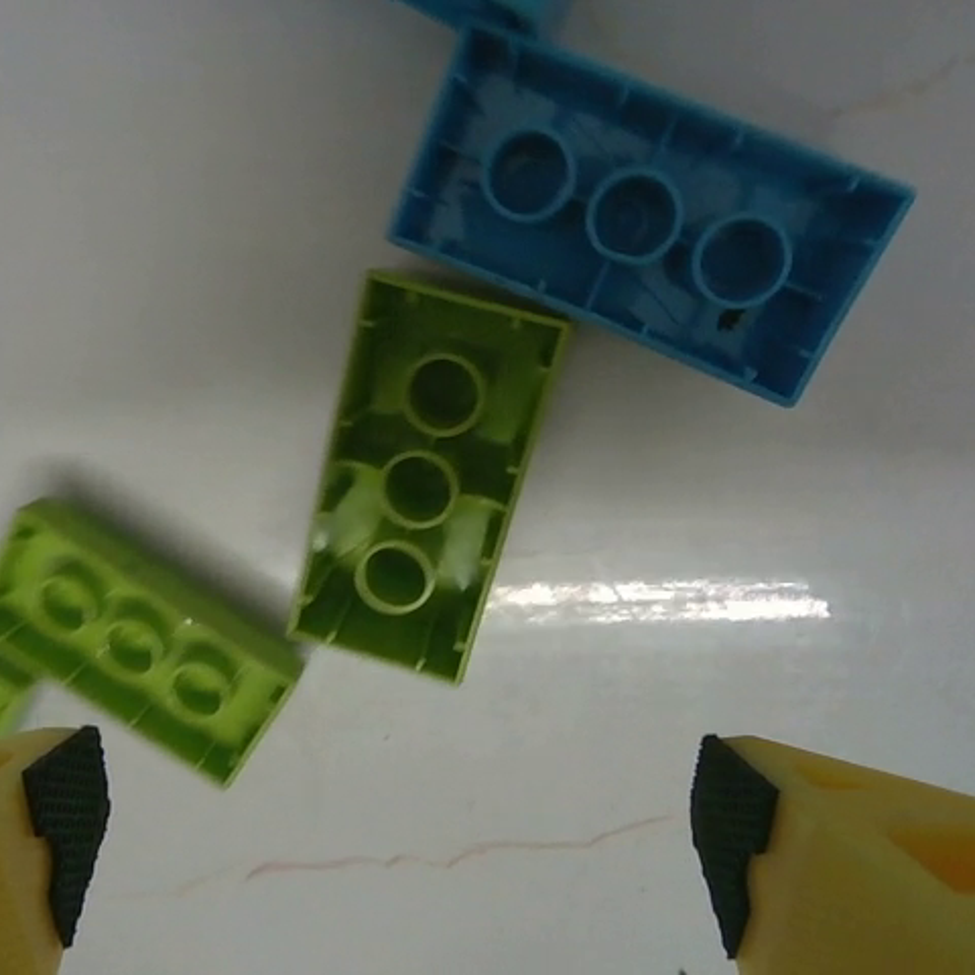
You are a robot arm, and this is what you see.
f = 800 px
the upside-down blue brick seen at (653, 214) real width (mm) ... 32
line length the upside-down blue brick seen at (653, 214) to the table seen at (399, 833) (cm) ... 14
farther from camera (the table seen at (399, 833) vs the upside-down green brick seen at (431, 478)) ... table
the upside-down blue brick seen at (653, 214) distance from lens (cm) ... 11
